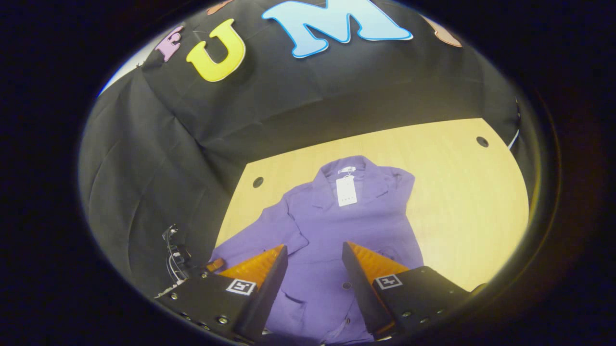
1. Let me check the distance from point (383, 253) to the purple garment at (337, 230). Use cm. Digits only.
12.6
2. Quick one: depth of the purple garment at (337, 230) (cm)? Digits only.
33.3
3. How far does point (410, 168) lie from the point of view of this shot (cm)? Digits only.
36.0
